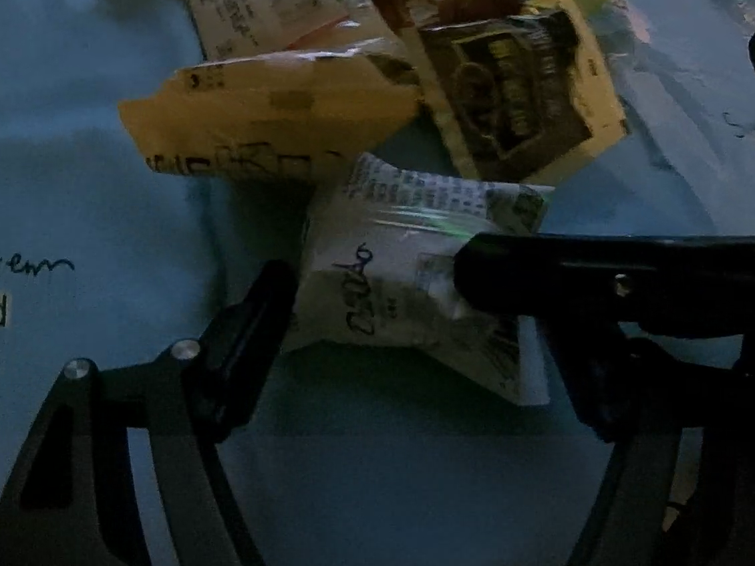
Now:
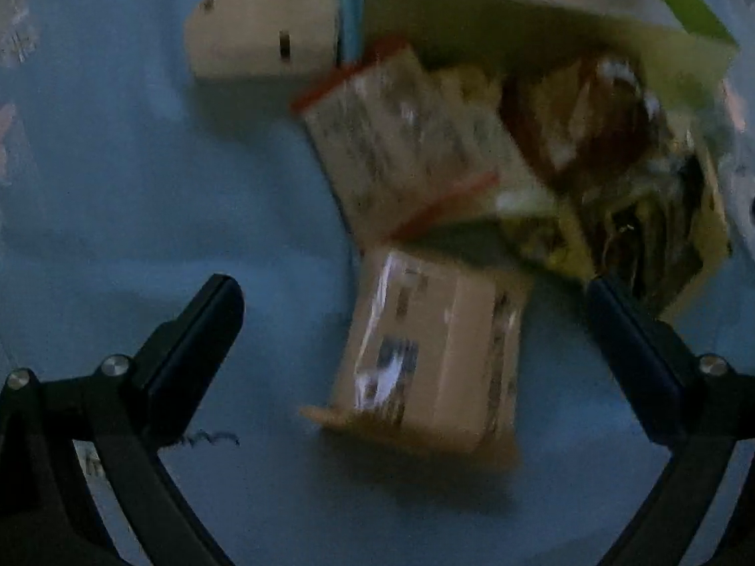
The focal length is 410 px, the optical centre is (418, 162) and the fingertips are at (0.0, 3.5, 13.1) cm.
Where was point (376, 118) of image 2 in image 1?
out of view
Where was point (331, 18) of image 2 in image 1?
out of view
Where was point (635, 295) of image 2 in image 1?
[499, 140]
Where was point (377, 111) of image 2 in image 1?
out of view
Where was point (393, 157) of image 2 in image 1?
[253, 8]
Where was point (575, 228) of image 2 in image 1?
[425, 63]
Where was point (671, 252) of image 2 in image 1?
[544, 106]
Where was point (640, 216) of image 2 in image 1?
[495, 54]
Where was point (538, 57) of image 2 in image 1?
out of view
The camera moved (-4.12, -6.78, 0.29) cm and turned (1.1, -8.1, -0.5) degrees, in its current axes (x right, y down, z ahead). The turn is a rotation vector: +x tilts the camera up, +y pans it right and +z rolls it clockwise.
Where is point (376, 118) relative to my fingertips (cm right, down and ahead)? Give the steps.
Same point in image 1: out of view, so can't triangulate
Depth by eye ≈ 19.2 cm
Right of the camera = (x - centre x) * depth / focal length = (376 - 418) * 19.2 / 410 = -2.0 cm
Down from the camera = (y - centre y) * depth / focal length = (118 - 162) * 19.2 / 410 = -2.1 cm
Offset = (right, down, depth) - fingertips = (-2.0, -2.1, 19.2) - (0.0, 3.5, 13.1) = (-2.0, -5.6, 6.1) cm
Would closing now pinch that exact spot? no
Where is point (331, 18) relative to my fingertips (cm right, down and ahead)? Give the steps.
Same point in image 1: out of view, so can't triangulate
Depth by eye ≈ 21.0 cm
Right of the camera ≈ -4.8 cm
Down from the camera ≈ -7.9 cm
Offset = (right, down, depth) - fingertips = (-4.8, -7.9, 21.0) - (0.0, 3.5, 13.1) = (-4.8, -11.4, 7.9) cm
Would closing now pinch that exact spot? no
